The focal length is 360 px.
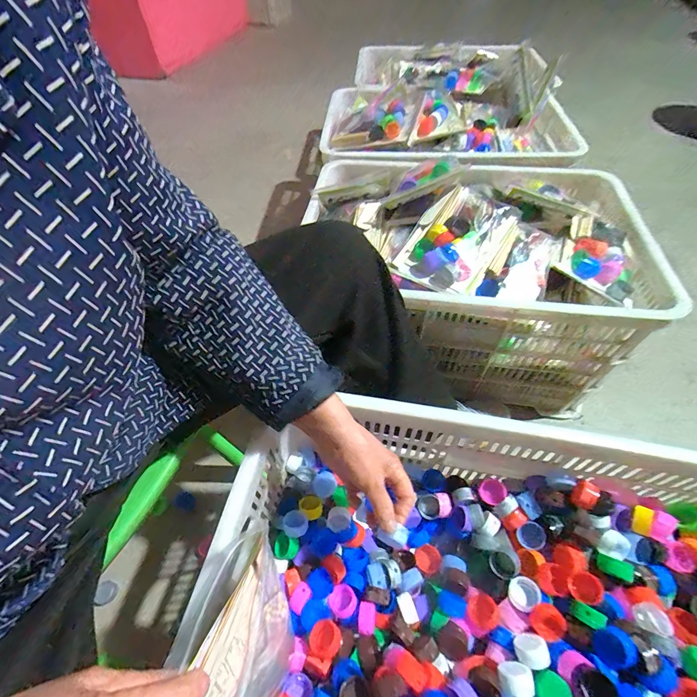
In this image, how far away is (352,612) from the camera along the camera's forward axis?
43.2 cm

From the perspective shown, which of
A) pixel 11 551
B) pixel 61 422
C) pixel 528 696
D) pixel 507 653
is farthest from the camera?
pixel 507 653

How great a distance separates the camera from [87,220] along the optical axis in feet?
0.515

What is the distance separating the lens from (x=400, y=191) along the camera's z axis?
66.4 cm

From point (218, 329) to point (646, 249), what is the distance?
0.691m

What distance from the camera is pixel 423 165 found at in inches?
29.10

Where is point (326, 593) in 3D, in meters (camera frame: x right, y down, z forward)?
(-0.028, 0.305, 0.441)

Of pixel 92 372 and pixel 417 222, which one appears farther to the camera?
pixel 417 222

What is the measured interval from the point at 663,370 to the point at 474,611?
0.703 metres

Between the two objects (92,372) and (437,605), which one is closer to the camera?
(92,372)

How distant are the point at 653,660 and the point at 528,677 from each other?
0.122 meters

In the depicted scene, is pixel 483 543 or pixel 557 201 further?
pixel 557 201

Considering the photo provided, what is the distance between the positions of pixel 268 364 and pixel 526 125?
939 millimetres

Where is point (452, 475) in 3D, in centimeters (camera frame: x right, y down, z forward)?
(15.1, 18.5, 52.4)

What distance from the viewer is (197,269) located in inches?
12.26

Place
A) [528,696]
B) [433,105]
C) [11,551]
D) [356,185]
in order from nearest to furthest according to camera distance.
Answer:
[11,551], [528,696], [356,185], [433,105]

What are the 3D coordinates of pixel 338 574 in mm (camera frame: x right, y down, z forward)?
(-13, 286, 449)

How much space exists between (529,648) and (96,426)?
0.461 m

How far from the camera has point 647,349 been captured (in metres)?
0.784

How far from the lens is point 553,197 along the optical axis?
0.599 m

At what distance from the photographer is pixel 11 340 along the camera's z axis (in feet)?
0.477

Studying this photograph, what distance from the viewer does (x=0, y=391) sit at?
0.145 m

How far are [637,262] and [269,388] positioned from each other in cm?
63.6
